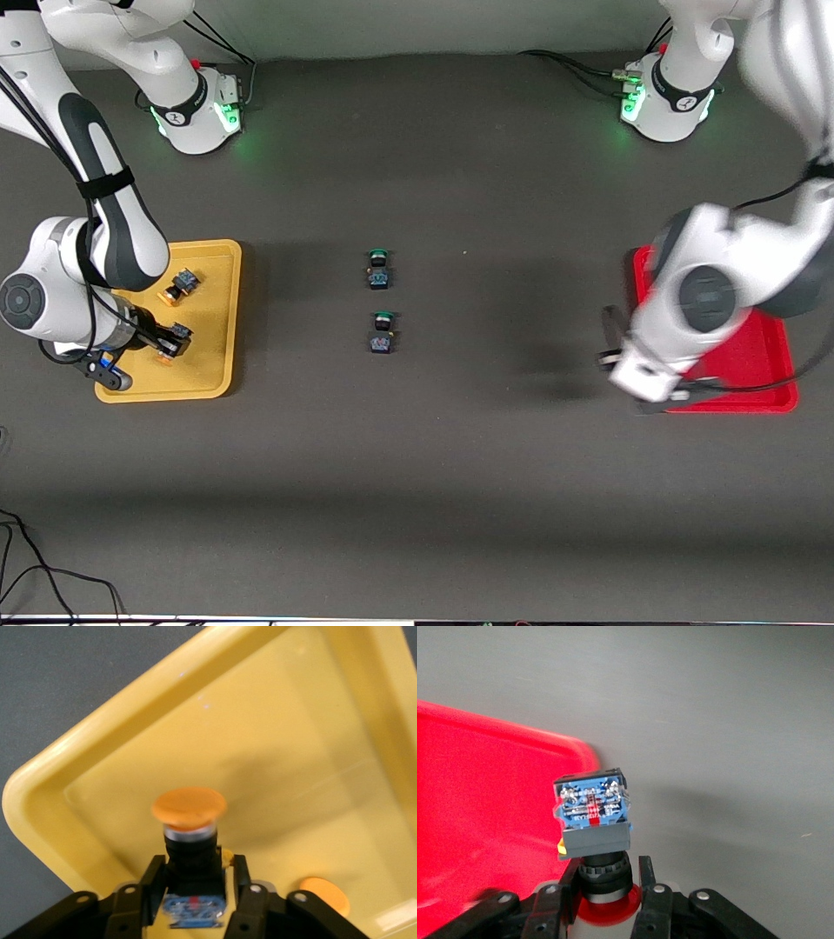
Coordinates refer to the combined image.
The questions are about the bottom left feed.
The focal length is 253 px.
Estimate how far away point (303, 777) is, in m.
0.191
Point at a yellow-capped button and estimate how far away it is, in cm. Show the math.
Location: (189, 807)
Endpoints: (153, 814), (226, 802)
Size in the image = sqrt((226 - 153)**2 + (814 - 802)**2) = 74 px
Physical size ~ 3.9 cm
Distance from the camera = focal length * physical size / size in the image = 253 * 3.9 / 74 = 13.3 cm
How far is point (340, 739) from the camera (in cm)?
18.2
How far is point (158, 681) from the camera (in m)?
0.138
